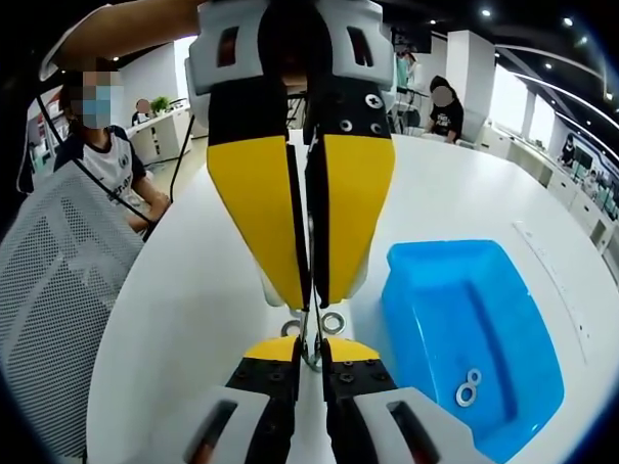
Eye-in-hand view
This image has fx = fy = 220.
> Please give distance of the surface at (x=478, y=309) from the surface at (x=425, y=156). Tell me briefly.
Roughly 41.2 cm.
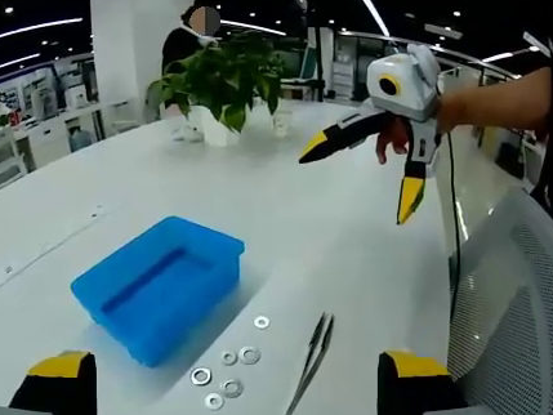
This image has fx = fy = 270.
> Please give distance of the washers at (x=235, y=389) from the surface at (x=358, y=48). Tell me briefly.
Roughly 673.4 cm.
